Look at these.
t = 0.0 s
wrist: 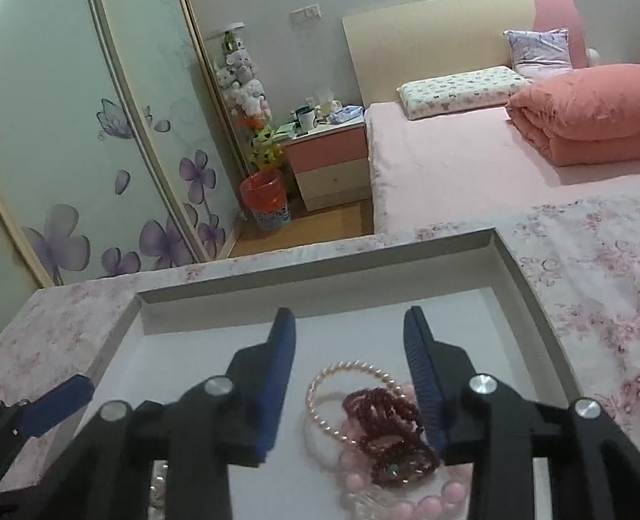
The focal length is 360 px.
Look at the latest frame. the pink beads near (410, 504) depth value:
13.6 centimetres.
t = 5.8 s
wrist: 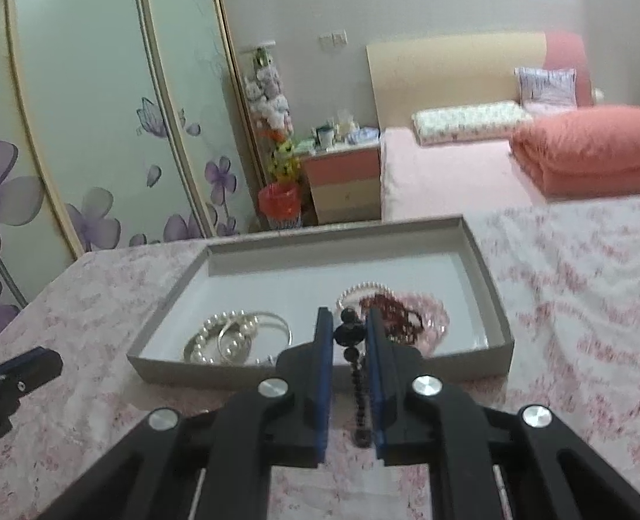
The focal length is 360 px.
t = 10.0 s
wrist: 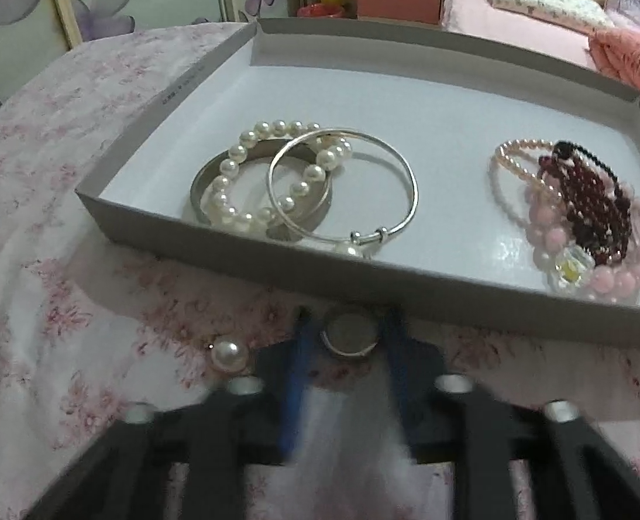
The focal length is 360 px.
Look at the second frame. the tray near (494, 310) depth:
27.0 centimetres.
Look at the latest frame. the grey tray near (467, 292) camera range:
10.4 centimetres.
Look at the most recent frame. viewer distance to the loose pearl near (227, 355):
11.9 centimetres.
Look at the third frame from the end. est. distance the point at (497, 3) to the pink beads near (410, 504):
229.7 centimetres.
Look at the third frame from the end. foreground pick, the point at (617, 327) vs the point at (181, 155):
The point at (617, 327).
